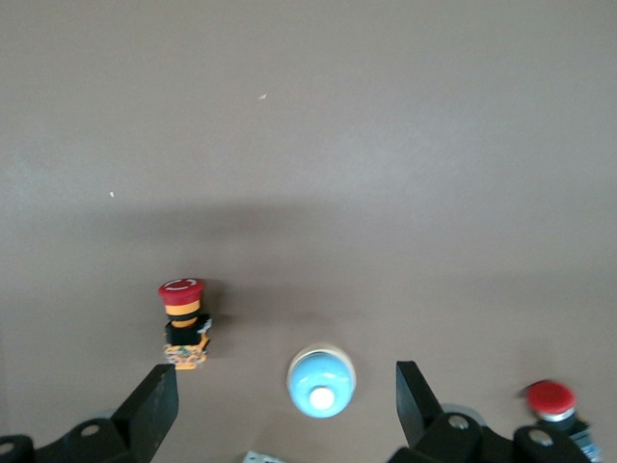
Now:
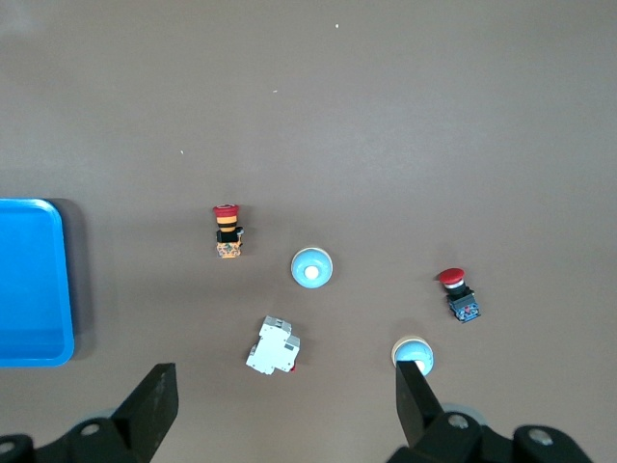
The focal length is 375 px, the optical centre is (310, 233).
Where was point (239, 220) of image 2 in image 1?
[204, 304]
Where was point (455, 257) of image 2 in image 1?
[552, 361]
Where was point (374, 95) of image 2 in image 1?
[425, 102]
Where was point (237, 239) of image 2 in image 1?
[199, 340]
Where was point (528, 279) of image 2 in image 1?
out of view
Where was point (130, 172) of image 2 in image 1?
[28, 225]
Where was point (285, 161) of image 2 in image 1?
[279, 209]
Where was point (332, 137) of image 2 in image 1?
[355, 171]
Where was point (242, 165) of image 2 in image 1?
[209, 215]
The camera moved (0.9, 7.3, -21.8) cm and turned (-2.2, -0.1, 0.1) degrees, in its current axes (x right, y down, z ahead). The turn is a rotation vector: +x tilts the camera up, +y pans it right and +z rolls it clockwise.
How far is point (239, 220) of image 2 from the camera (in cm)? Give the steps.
In image 1: (204, 304)
Lens distortion: small
Corrected for the turn = (204, 304) rotated by (2.2, 0.1, -0.1) degrees = (206, 289)
Shift in y = 289 − 220 = 69 px
Pixels from centre = 289 − 233 = 56 px
Depth = (focal length × move down − pixels from centre × move ahead) ÷ shift = (375 × 7.3 − 56 × (-21.8)) ÷ 69 = (2737.5 − (-1220.8)) ÷ 69 = 3958.3 ÷ 69 = 57.4 cm
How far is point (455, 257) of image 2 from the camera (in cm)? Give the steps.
In image 1: (552, 361)
Lens distortion: small
Corrected for the turn = (552, 361) rotated by (2.2, 0.1, -0.1) degrees = (550, 345)
Shift in x = 550 − 455 = 95 px
Pixels from centre = 550 − 310 = 240 px
Depth = (focal length × move right − pixels from centre × move ahead) ÷ shift = (375 × 0.9 − 240 × (-21.8)) ÷ 95 = (337.5 − (-5232)) ÷ 95 = 5569.5 ÷ 95 = 58.6 cm
